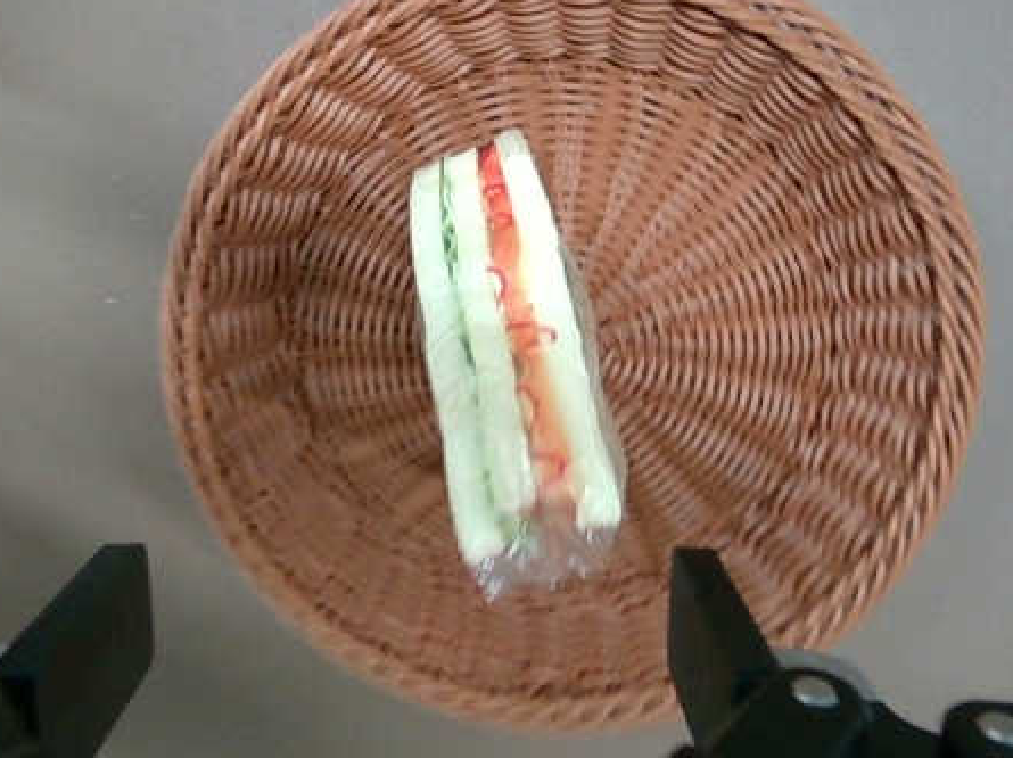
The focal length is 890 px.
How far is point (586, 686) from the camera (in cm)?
34.7
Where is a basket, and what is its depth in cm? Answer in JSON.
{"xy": [795, 310], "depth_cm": 34.9}
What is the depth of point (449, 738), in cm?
40.6
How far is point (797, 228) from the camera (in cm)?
34.6
